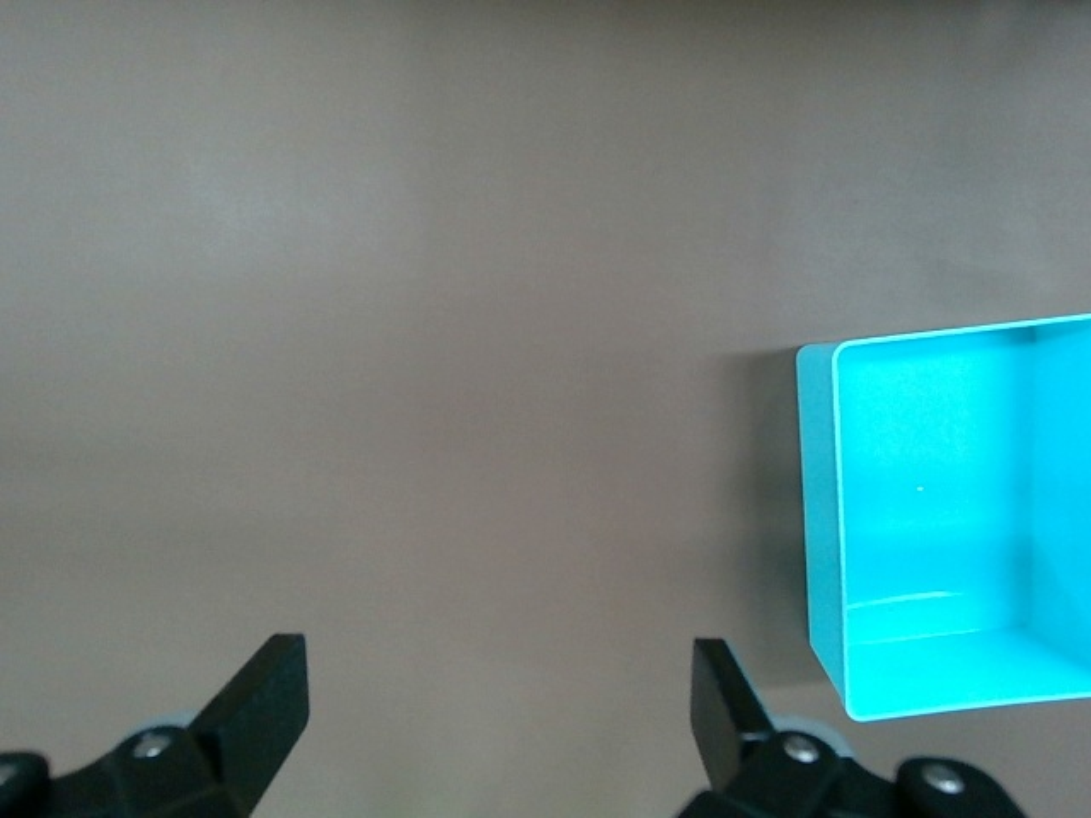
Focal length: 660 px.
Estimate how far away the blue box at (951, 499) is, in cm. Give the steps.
Real span ≈ 32.9 cm
Edges: (943, 330), (961, 708)
Apparent span = √((961 - 943)² + (708 - 330)²) = 378 px
Distance = focal length · real span / apparent span = 660 · 32.9 / 378 = 57.4 cm
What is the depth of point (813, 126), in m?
0.573
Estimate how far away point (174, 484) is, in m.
0.616
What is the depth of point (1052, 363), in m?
0.592
